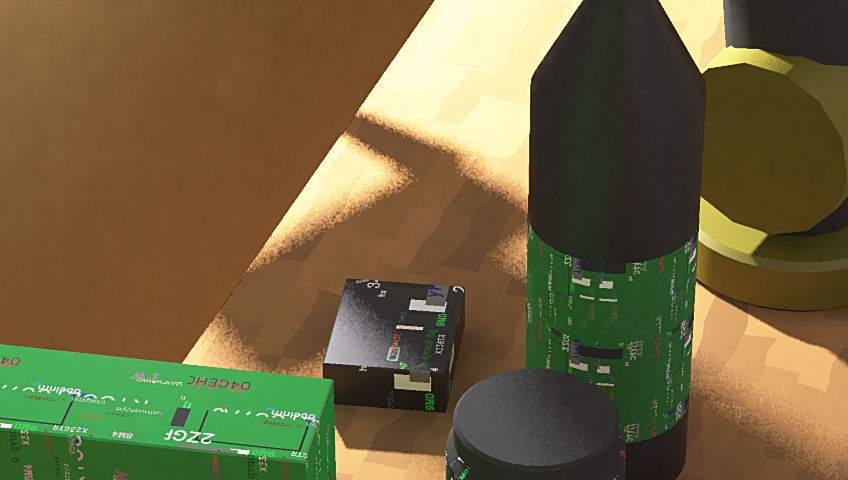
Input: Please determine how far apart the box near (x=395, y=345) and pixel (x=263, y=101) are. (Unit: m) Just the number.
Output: 0.9
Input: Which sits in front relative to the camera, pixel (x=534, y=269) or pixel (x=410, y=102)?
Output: pixel (x=534, y=269)
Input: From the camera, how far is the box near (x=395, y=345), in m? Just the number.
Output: 1.6
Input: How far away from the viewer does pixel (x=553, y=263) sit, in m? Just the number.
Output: 1.5
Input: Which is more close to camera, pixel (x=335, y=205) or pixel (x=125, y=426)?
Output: pixel (x=125, y=426)
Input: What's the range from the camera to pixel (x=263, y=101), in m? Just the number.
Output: 2.5
